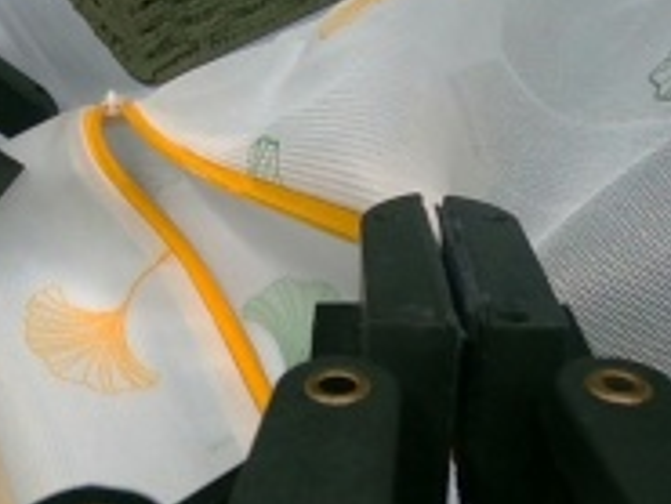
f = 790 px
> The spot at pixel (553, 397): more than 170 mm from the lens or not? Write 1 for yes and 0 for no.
0
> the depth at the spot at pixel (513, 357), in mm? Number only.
78
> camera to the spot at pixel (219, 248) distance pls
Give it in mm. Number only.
259
